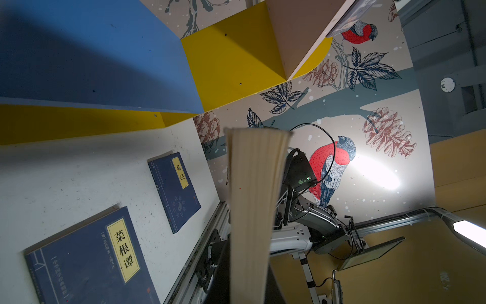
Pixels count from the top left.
Measure the yellow label at (117,229) for me, longest side. (in m) -> ~0.092 m
Out of the yellow label at (117,229) and the navy book at (167,169), which one is the farther away? -> the navy book
how far away is the yellow label at (117,229) from the navy book at (167,169)
(in m) -> ~0.200 m
